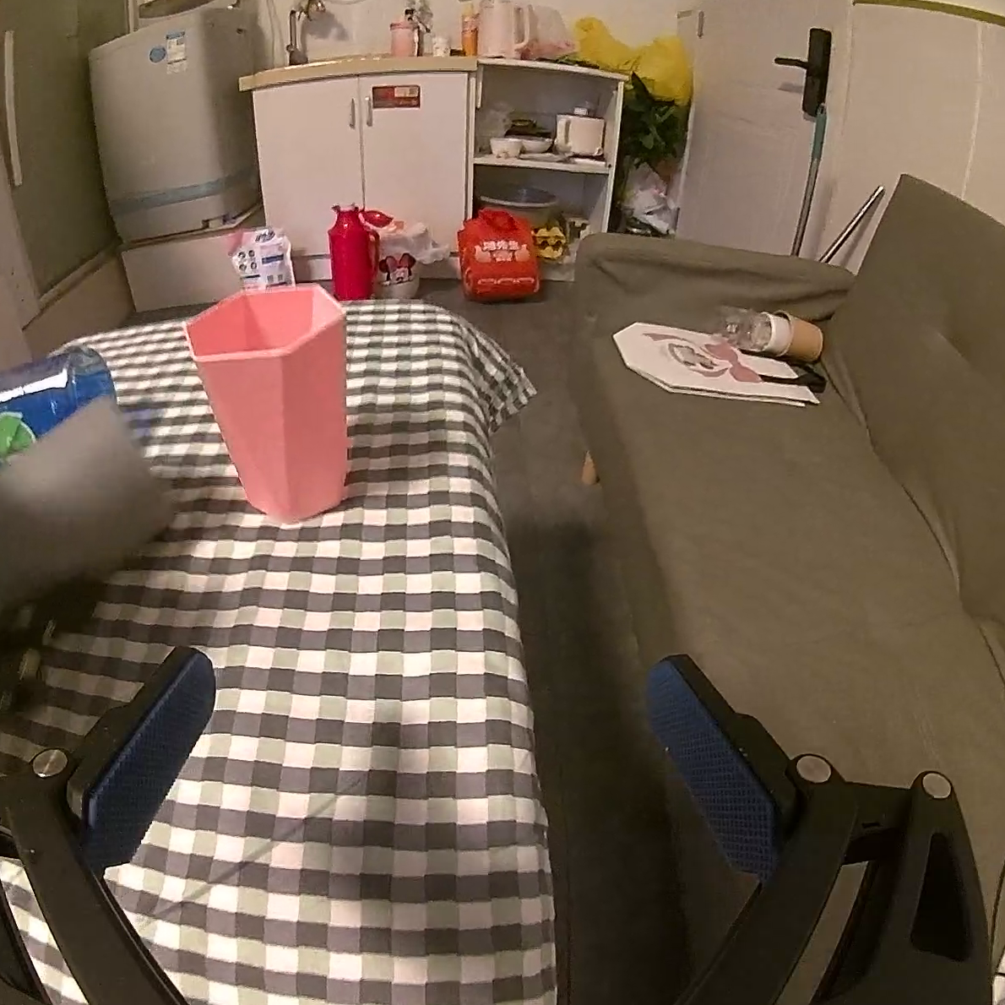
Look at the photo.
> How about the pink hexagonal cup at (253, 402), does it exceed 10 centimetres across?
No.
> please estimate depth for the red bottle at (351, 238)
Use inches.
Around 49.3 inches.
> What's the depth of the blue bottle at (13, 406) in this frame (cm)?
Around 22.4 centimetres.
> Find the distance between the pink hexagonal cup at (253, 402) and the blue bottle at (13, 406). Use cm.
Around 18.0 centimetres.
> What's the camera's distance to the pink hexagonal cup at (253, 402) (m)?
Around 0.185 metres.
